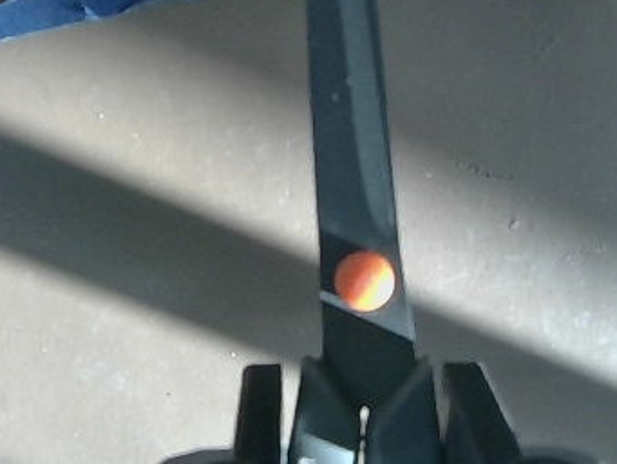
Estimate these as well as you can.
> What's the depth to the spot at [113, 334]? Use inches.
Approx. 10 inches.
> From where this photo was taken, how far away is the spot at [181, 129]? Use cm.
Approx. 23 centimetres.
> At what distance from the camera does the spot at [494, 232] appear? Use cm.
Approx. 24 centimetres.
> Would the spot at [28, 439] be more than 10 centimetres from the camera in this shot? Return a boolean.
True
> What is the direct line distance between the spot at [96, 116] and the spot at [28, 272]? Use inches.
Approx. 2 inches.
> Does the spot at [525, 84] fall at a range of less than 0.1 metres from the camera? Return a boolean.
False
